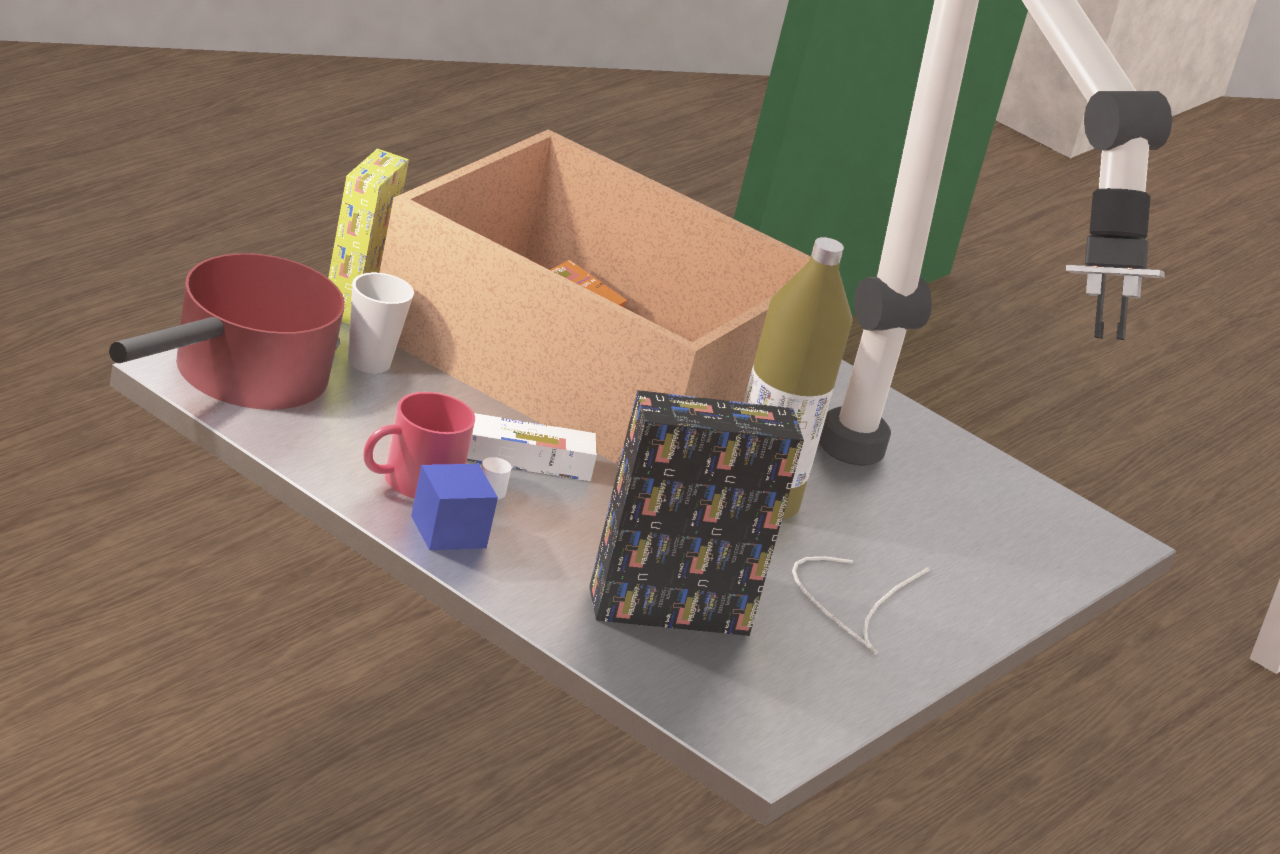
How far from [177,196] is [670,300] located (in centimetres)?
174.7

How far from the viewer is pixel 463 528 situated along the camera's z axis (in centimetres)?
306.1

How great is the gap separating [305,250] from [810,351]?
2.00m

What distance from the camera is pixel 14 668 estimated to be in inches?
152.78

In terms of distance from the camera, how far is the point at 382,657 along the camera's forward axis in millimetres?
4069

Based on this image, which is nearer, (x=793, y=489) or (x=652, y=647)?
(x=652, y=647)

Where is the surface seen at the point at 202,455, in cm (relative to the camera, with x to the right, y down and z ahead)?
(-63.1, 4.1, 440.2)

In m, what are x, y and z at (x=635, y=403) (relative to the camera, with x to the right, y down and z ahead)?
(-0.004, -0.023, 2.949)

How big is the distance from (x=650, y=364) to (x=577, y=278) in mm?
336

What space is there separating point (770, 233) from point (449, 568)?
1.89 meters

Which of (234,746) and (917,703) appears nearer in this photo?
(917,703)

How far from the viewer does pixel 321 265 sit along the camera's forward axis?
496.7cm

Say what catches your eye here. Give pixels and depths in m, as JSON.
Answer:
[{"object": "cup", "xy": [377, 320], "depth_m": 3.295}]

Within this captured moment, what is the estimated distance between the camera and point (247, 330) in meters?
3.17

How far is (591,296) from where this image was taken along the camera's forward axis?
323.0cm

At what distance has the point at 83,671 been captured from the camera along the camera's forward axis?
390.5 centimetres

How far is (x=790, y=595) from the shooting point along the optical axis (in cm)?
313.0

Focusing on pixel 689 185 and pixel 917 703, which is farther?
pixel 689 185
